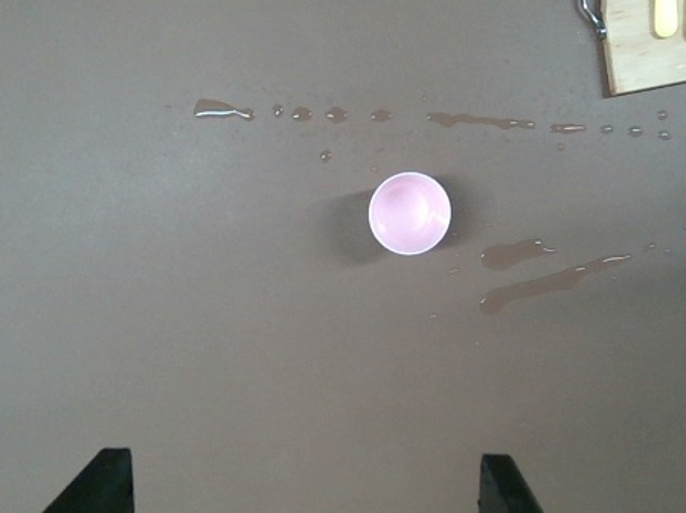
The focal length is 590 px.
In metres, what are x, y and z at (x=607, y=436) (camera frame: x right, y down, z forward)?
(0.299, 0.203, 0.660)

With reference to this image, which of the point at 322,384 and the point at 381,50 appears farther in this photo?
the point at 322,384

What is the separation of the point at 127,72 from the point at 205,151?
11.6cm

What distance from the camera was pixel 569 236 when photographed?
2.079 ft

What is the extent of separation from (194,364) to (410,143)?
34.2 cm

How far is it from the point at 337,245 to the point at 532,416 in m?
0.292

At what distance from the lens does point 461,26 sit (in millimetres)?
610

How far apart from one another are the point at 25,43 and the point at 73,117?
0.301 ft

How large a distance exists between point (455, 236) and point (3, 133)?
50.1 cm

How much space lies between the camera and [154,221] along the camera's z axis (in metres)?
0.646

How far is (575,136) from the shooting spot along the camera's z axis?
0.620m

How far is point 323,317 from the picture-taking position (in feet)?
2.146

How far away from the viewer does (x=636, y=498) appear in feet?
2.191

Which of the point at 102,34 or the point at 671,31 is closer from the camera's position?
the point at 671,31

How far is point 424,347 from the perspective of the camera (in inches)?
25.78

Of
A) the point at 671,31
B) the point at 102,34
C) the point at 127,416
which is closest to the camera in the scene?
the point at 671,31

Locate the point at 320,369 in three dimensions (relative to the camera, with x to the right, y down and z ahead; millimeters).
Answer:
(-25, 127, 661)

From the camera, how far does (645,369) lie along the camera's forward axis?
649mm

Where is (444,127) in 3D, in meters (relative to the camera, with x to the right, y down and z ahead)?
(0.107, -0.136, 0.623)

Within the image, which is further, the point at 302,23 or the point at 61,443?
the point at 61,443

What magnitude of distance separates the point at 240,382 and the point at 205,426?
2.67 inches

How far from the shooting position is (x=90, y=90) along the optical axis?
63.0 cm

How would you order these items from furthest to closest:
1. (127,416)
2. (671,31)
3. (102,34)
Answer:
1. (127,416)
2. (102,34)
3. (671,31)
